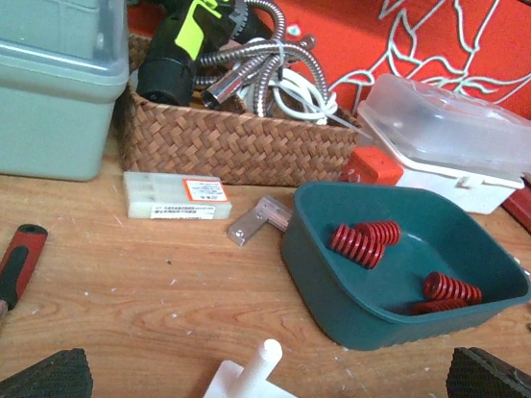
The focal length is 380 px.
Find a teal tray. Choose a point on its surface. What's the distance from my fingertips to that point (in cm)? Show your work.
Where the fingertips would meet: at (268, 367), depth ≈ 9.5 cm
Teal tray: at (336, 288), depth ≈ 28.4 cm
Ahead = object depth - fingertip depth = 28.4 - 9.5 = 18.9 cm
Right of the fingertips ≈ 5.3 cm
Down from the fingertips ≈ 0.7 cm
Distance = sqrt(ahead^2 + right^2 + down^2) = sqrt(18.9^2 + 5.3^2 + 0.7^2) = 19.6 cm
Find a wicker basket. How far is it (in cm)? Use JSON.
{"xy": [230, 144], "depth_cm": 37.6}
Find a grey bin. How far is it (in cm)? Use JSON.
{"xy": [29, 106], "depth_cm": 27.0}
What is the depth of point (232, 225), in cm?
36.4
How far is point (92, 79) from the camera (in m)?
0.265
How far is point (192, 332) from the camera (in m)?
0.274
